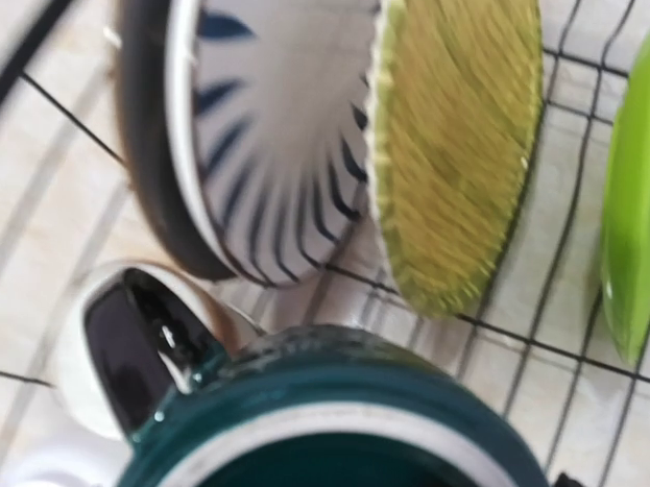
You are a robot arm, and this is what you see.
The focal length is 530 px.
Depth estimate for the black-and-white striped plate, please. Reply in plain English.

Roughly 21cm.

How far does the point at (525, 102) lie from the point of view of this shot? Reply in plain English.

28cm from the camera.

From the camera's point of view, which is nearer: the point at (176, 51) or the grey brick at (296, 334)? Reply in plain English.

I'd need a view that shows the grey brick, and this one doesn't.

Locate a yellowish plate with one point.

(460, 146)

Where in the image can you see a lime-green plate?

(632, 200)

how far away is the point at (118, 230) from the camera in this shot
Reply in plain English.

About 32cm.

